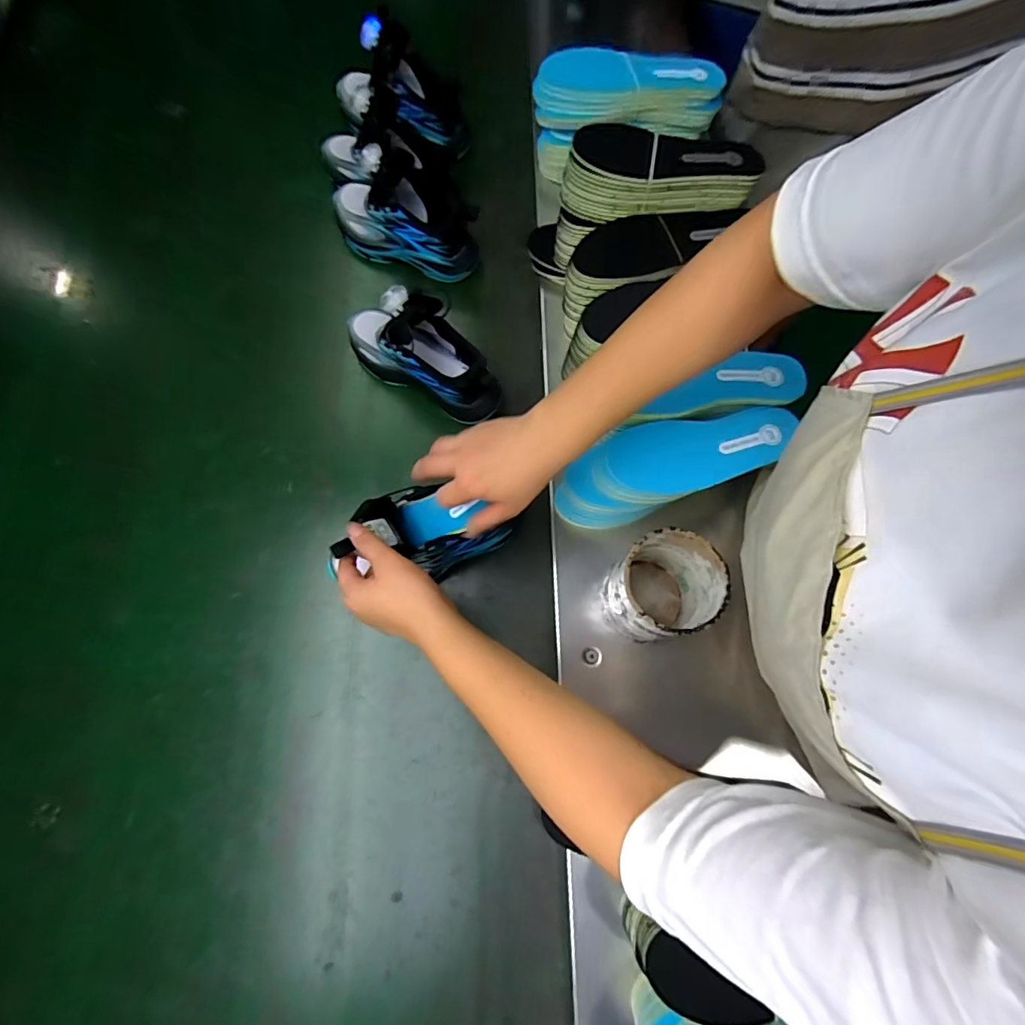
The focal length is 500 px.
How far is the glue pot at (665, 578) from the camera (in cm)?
44.2
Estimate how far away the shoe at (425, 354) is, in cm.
54.1
